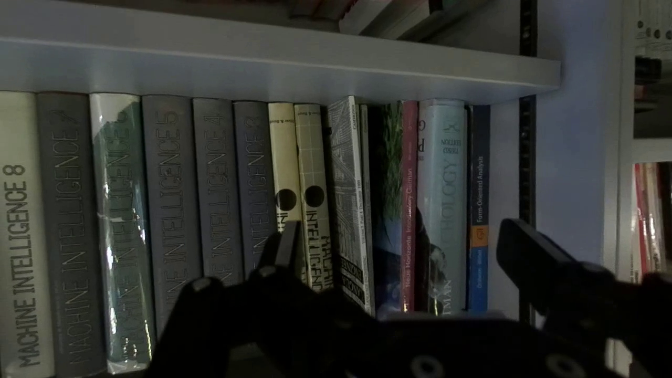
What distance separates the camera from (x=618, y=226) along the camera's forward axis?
30.1 cm

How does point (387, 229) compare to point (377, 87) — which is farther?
point (387, 229)

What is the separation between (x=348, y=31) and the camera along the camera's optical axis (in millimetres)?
495

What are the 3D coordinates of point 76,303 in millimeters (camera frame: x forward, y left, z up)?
(322, 227, -103)

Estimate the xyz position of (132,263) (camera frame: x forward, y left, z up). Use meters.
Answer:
(0.332, 0.183, -0.070)

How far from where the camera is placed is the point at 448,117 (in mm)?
359

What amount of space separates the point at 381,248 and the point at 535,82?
0.22 metres

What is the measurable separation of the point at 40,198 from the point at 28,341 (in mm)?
127

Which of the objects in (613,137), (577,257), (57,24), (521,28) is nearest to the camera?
(57,24)

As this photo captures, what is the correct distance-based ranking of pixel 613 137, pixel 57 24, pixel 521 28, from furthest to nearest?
pixel 521 28, pixel 613 137, pixel 57 24

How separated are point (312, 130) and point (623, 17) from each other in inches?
11.11

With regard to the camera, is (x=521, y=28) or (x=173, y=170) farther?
(x=521, y=28)

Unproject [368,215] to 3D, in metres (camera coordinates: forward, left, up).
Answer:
(0.395, -0.042, -0.030)

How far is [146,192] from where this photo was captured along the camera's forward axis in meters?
0.33

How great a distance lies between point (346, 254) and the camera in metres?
0.40

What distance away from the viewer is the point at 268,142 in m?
0.37

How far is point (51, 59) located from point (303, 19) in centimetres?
34.9

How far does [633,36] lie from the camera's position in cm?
29.6

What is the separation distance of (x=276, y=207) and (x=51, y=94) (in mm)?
218

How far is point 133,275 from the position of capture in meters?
0.33

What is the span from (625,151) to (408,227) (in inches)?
7.61

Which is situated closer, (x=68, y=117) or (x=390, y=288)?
(x=68, y=117)

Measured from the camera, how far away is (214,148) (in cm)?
35.1
